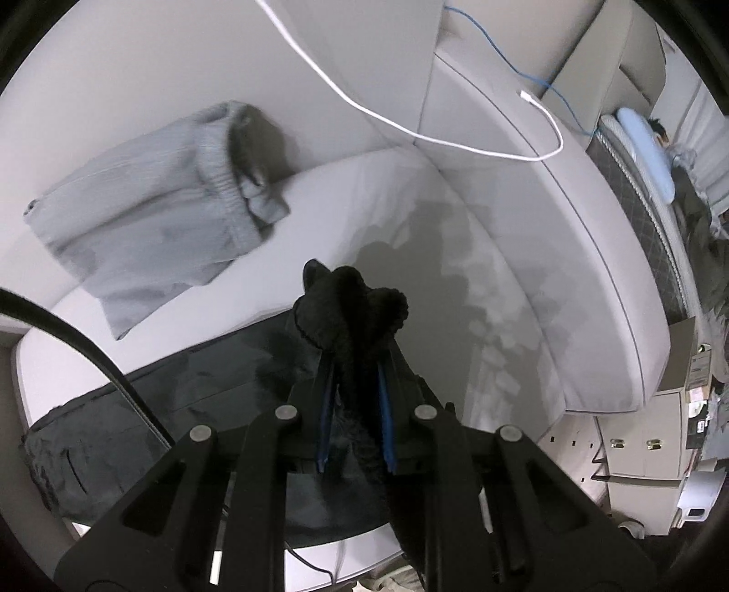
The surface at (526,394) appears at a camera distance of 0.385 m.
From the viewpoint, the surface at (302,186) is farther than the surface at (478,380) by approximately 0.060 m.
Of the surface at (438,426) and the surface at (551,364), the one with the larger depth is the surface at (551,364).
Looking through the camera, the surface at (486,206) is about 0.443 m away.
